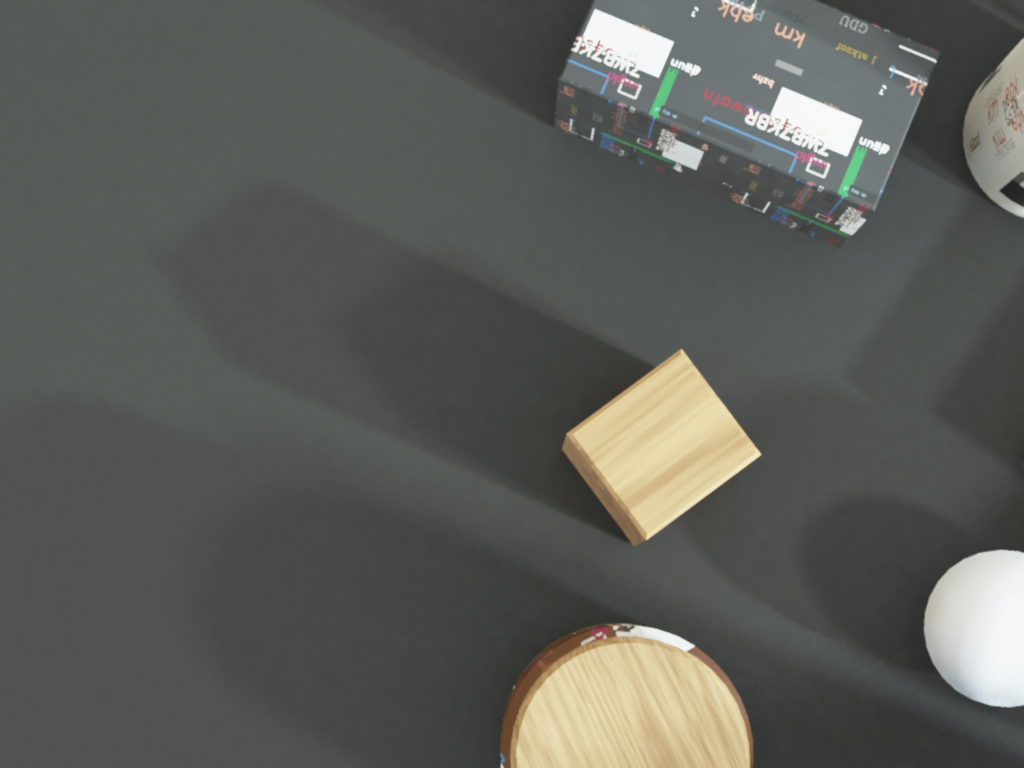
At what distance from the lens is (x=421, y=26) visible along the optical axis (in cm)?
77.4

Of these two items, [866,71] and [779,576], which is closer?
[866,71]

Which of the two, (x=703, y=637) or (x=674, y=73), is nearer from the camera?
(x=674, y=73)

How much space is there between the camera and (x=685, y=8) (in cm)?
69.8

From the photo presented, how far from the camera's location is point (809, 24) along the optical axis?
697 mm

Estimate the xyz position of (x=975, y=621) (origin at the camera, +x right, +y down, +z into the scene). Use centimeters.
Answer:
(16.4, 8.4, 69.7)

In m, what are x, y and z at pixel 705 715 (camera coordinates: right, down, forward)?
(0.064, 0.109, 0.650)

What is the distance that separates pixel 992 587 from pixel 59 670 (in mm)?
347

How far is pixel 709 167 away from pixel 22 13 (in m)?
0.277

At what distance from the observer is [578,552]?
0.751m

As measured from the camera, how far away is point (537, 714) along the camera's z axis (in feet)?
2.133

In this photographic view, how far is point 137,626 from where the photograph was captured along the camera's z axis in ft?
2.456

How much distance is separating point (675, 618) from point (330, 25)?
26.7cm

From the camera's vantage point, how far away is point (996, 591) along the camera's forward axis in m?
0.698

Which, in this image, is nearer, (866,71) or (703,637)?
(866,71)

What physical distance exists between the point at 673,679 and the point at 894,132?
20.7 centimetres

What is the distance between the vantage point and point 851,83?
0.695 meters

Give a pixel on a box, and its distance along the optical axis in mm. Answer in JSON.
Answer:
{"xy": [749, 102], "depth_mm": 694}
